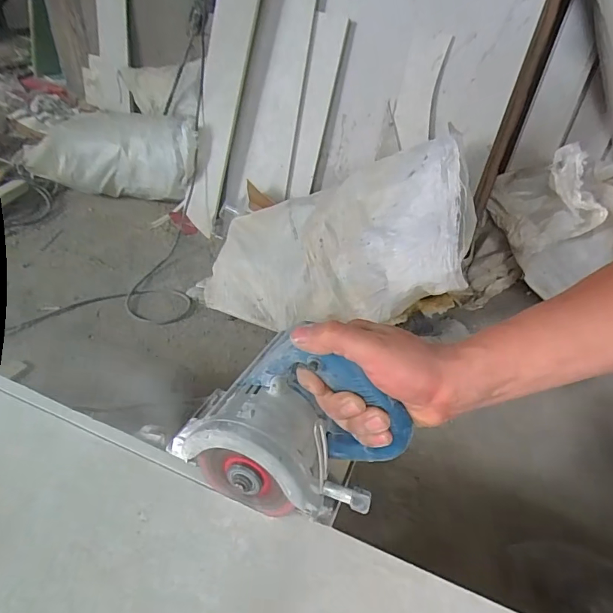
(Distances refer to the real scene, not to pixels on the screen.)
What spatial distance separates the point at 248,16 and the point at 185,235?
0.575 m

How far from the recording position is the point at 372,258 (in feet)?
2.858

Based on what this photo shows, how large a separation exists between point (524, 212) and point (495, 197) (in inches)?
3.51

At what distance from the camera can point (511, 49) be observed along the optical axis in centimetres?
91.5

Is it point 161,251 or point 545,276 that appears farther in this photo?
point 161,251

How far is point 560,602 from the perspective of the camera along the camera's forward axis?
0.589 m

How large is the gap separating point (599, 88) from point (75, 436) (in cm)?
152.1

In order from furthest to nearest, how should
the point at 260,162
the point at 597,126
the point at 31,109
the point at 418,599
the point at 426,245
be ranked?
the point at 31,109, the point at 597,126, the point at 260,162, the point at 426,245, the point at 418,599

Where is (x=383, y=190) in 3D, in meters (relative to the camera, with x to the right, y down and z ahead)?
(0.156, -0.236, 0.877)

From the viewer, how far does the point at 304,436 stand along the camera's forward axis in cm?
37.1

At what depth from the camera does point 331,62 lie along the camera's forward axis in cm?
103.3

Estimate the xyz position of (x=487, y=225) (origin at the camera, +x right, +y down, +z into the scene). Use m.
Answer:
(0.508, -0.226, 1.209)

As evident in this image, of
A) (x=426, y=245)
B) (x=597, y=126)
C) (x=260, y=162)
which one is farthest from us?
(x=597, y=126)

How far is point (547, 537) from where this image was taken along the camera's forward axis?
663 millimetres

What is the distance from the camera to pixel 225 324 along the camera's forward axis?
1.016m

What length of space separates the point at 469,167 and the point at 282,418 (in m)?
0.810

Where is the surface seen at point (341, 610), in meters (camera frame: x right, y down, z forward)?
(0.028, 0.246, 0.350)

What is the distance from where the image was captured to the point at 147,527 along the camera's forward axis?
0.383m

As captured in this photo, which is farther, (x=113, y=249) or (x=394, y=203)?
(x=113, y=249)

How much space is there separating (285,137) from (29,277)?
0.733m

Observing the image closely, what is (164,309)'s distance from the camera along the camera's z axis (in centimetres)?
103.0

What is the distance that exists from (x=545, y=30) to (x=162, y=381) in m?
1.139

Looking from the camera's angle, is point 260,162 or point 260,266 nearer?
point 260,266
